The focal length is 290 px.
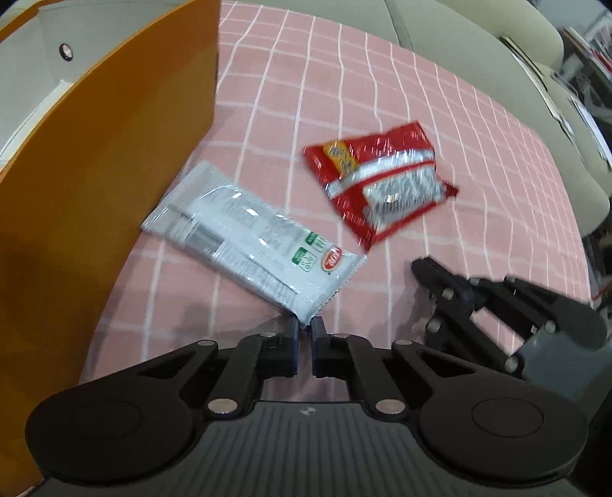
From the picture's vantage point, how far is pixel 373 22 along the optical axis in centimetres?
37.0

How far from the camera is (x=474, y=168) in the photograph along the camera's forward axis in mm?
277

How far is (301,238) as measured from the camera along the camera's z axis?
7.06 inches

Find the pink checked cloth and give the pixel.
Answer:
(383, 96)

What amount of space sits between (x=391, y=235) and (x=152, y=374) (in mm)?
186

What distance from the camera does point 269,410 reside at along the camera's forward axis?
0.198 ft

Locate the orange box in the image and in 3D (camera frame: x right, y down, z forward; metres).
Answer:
(96, 191), at (-0.096, -0.029, 0.100)

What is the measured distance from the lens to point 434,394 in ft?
0.202

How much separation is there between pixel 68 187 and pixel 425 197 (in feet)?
0.745

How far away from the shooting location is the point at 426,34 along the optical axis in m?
0.409

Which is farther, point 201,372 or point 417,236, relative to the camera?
point 417,236

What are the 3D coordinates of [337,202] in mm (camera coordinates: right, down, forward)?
(22, -39, 206)

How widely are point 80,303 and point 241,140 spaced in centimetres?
16.3

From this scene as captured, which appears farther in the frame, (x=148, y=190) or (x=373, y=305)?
(x=373, y=305)

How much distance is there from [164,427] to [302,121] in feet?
0.781

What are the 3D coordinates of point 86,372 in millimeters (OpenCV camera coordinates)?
(-140, 73, 128)

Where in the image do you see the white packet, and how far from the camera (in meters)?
(253, 245), 0.172 meters

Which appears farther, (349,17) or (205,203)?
(349,17)

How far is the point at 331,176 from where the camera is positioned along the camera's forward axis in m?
0.208

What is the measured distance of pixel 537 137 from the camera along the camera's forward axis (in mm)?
398
